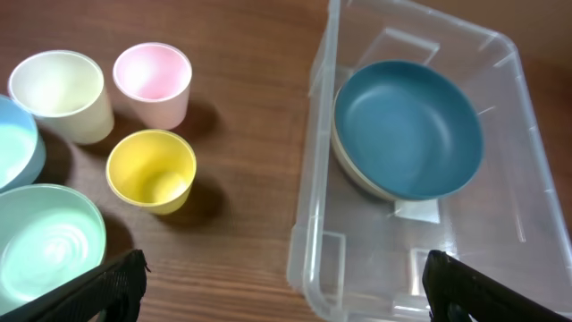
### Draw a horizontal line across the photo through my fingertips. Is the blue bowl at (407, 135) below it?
No.

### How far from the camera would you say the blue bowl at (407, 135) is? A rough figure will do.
43 cm.

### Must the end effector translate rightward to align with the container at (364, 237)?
Yes.

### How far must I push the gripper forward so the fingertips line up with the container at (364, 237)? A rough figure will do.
23 cm.

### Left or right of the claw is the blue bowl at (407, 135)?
Right.

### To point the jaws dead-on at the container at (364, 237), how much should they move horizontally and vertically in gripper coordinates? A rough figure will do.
10 cm right / 19 cm down.

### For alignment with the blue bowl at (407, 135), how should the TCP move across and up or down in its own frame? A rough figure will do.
18 cm right / 8 cm down.

